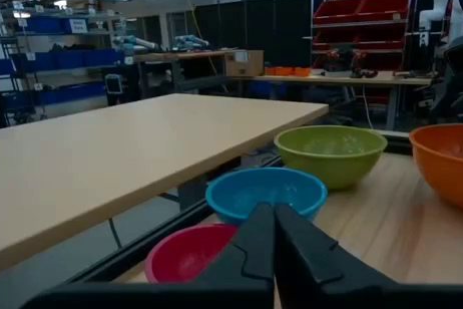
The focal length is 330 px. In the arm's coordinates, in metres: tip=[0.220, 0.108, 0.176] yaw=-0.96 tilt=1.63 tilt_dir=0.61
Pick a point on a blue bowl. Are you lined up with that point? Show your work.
Blue bowl: pixel (247, 187)
Spot straight below the gripper: below the image
Offset right in the image: about -0.022 m
Offset up in the image: about 0.343 m
Image right, in the arm's axes = (cos(yaw), sin(yaw)) = (cos(-0.96), sin(-0.96)) = (0.574, -0.819)
Image up, in the arm's axes = (-sin(yaw), cos(yaw)) = (0.819, 0.574)
Move = offset right * image right + offset up * image up = -0.022 * (0.574, -0.819) + 0.343 * (0.819, 0.574) = (0.268, 0.215) m
New position = tip + move = (0.220, 0.108) + (0.268, 0.215) = (0.488, 0.323) m
Distance to move = sqrt(0.268^2 + 0.215^2) = 0.344 m
Lined up (within 0.02 m)? 0.344 >= 0.02, so no
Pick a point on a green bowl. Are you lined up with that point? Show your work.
Green bowl: pixel (321, 159)
Spot straight below the gripper: below the image
Offset right in the image: about 0.090 m
Offset up in the image: about 0.373 m
Image right, in the arm's axes = (cos(yaw), sin(yaw)) = (cos(-0.96), sin(-0.96)) = (0.574, -0.819)
Image up, in the arm's axes = (-sin(yaw), cos(yaw)) = (0.819, 0.574)
Move = offset right * image right + offset up * image up = 0.090 * (0.574, -0.819) + 0.373 * (0.819, 0.574) = (0.357, 0.140) m
New position = tip + move = (0.220, 0.108) + (0.357, 0.140) = (0.577, 0.248) m
Distance to move = sqrt(0.357^2 + 0.140^2) = 0.383 m
Lined up (within 0.02 m)? 0.383 >= 0.02, so no
